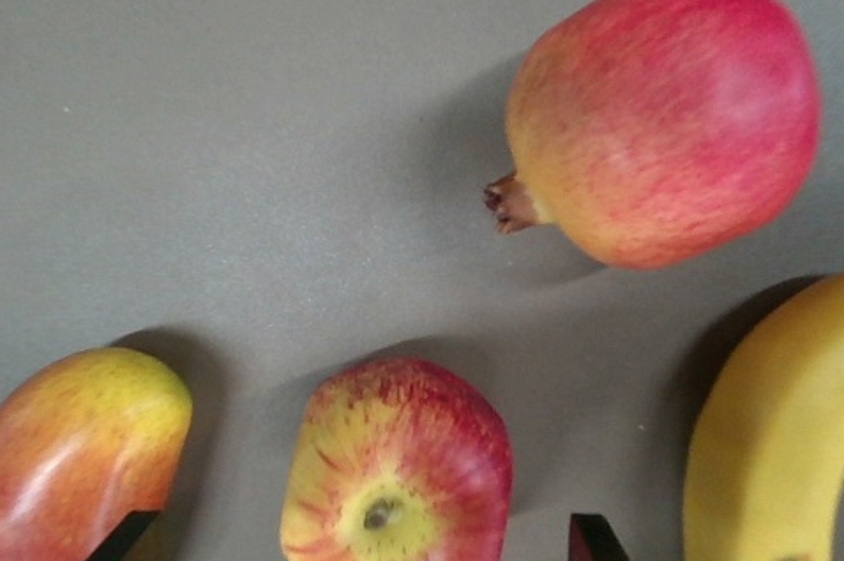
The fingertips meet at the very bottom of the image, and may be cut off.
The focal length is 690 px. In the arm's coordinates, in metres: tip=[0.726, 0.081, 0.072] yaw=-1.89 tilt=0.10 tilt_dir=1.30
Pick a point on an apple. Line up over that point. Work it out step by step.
Apple: pixel (396, 512)
Spot straight below the gripper: (376, 523)
Offset right in the image ≈ 0.005 m
Offset up in the image ≈ 0.002 m
Image right, in the arm's axes = (cos(yaw), sin(yaw)) = (cos(-1.89), sin(-1.89)) = (-0.314, -0.949)
Image up, in the arm's axes = (-sin(yaw), cos(yaw)) = (0.949, -0.314)
Move = offset right × image right + offset up × image up = 0.005 × (-0.314, -0.949) + 0.002 × (0.949, -0.314) = (0.000, -0.005) m
Goal = tip + move = (0.726, 0.081) + (0.000, -0.005) = (0.726, 0.076) m
Distance to move = √(0.000² + (-0.005)²) = 0.005 m
Lined up before the move (within 0.02 m)? 0.005 < 0.02, so yes
